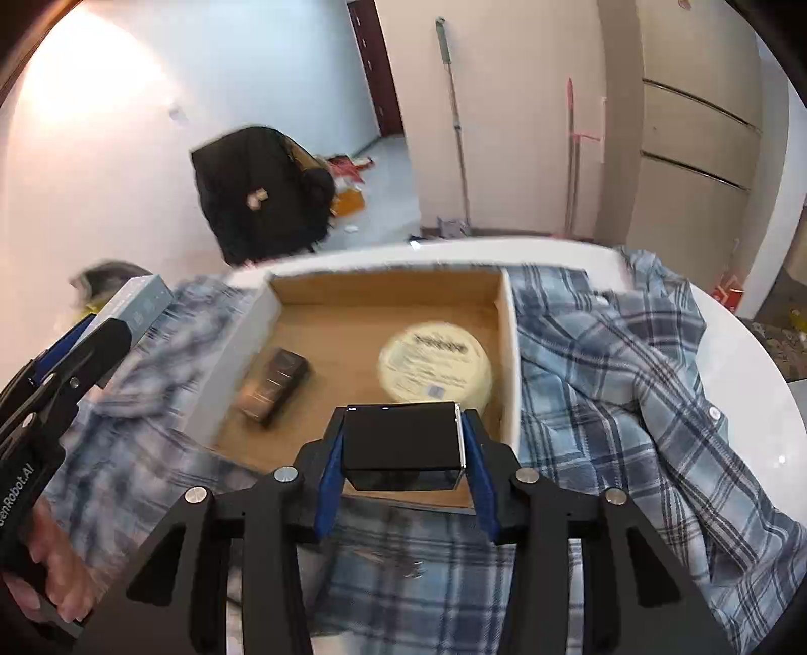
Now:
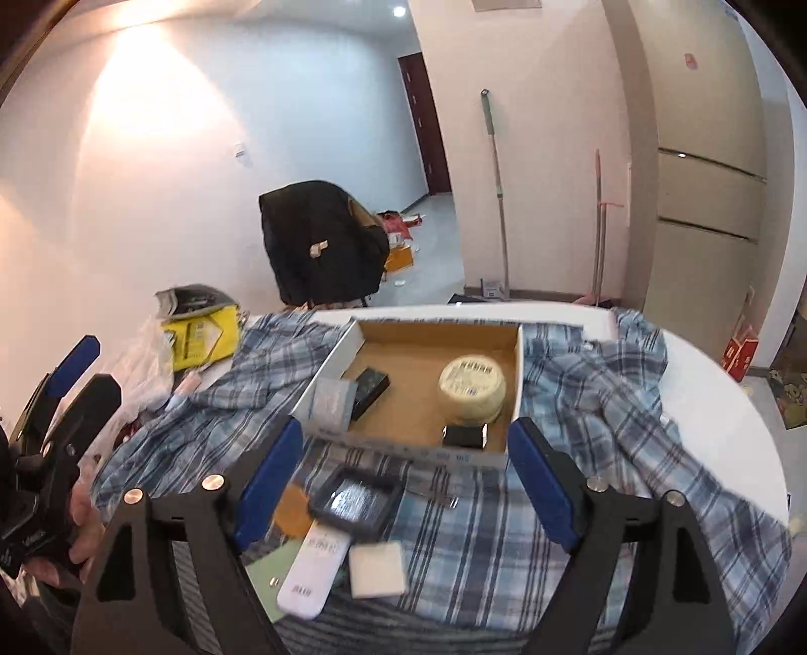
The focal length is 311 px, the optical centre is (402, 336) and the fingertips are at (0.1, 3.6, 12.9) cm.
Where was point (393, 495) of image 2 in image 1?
[323, 554]
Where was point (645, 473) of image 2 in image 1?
[698, 502]
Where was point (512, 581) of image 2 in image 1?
out of view
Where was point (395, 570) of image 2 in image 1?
out of view
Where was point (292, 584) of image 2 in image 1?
out of view
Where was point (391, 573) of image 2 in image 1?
out of view
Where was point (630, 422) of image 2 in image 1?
[680, 426]
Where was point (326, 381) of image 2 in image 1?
[228, 372]
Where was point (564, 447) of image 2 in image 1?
[584, 465]
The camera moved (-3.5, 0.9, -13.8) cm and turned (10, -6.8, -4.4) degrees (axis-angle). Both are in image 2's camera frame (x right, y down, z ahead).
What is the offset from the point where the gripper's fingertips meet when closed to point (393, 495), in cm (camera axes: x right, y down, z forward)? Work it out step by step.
Match in image 1: (323, 554)
Lens distortion: too large to triangulate
Depth ≈ 25.8 cm
Right of the camera ≈ -0.8 cm
Down from the camera ≈ 14.5 cm
From the fingertips = (right, down, depth) - fingertips = (-0.8, 14.5, 25.8) - (0.1, 3.6, 12.9) = (-0.9, 10.9, 12.9) cm
Between the fingers? no
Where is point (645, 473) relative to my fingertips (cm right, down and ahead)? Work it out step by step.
Match in image 1: (698, 502)
Lens distortion: too large to triangulate
Depth ≈ 19.9 cm
Right of the camera ≈ 22.5 cm
Down from the camera ≈ 12.7 cm
From the fingertips = (right, down, depth) - fingertips = (22.5, 12.7, 19.9) - (0.1, 3.6, 12.9) = (22.4, 9.1, 7.0) cm
Between the fingers? no
